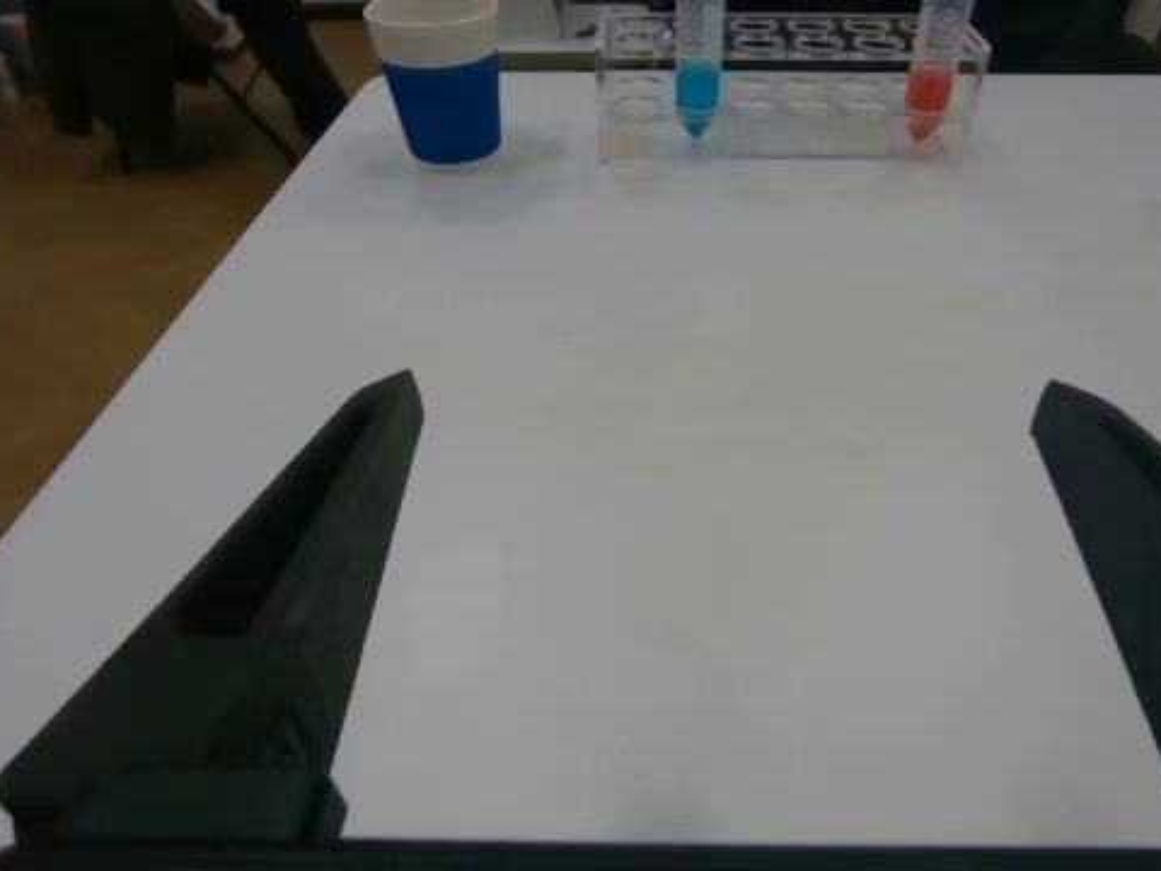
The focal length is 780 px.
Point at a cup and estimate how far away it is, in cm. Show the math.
Position in the image: (434, 35)
Edges: (389, 83), (496, 80)
Size in pixels = sqrt((496 - 389)^2 + (83 - 80)^2) = 107 px
Real size ≈ 6.2 cm
Depth = focal length * real size / size in pixels = 780 * 6.2 / 107 = 45.2 cm
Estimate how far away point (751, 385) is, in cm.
34.5
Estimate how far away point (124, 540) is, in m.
0.282
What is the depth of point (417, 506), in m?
0.293
